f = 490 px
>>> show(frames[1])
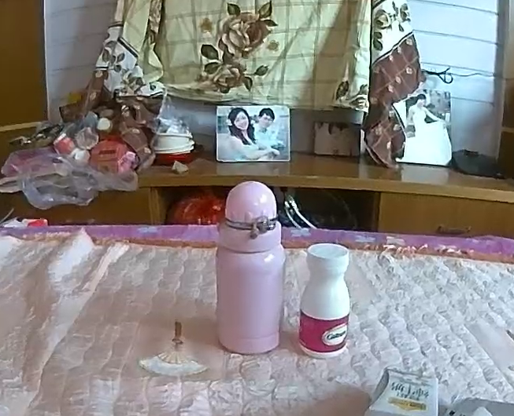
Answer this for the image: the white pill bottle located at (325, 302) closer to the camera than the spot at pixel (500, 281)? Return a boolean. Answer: True
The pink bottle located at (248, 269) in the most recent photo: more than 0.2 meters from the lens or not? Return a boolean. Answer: True
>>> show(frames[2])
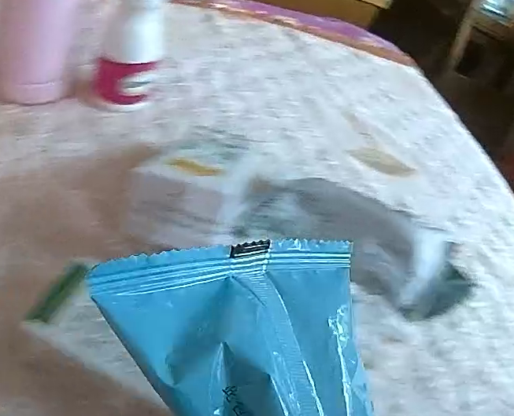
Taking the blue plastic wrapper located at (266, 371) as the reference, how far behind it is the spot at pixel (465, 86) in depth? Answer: Close to 1.31 meters.
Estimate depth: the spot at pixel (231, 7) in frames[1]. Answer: Its depth is about 1.56 meters.
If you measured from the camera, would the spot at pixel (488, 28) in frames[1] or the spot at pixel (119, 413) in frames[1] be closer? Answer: The spot at pixel (119, 413) in frames[1], by the look of it.
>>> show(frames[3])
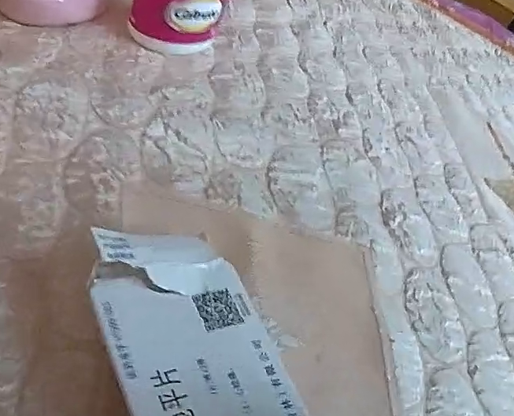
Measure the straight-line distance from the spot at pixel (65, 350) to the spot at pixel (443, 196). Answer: About 0.20 meters apart.
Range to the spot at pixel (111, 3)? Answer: That's 0.27 meters.
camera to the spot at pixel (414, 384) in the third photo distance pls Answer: Depth: 0.16 meters.
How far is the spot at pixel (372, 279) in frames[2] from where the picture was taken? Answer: 0.27 meters from the camera.
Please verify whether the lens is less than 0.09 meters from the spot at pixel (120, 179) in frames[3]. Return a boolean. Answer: False
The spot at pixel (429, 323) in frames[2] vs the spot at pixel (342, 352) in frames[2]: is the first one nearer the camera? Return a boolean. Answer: False
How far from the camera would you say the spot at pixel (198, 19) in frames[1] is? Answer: 1.58 meters or so.
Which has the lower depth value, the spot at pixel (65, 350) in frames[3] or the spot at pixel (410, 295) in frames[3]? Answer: The closer one is the spot at pixel (65, 350) in frames[3].
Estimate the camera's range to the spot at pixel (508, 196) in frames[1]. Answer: It's about 1.44 meters away.
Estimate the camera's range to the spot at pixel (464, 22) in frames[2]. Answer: 1.30 meters.
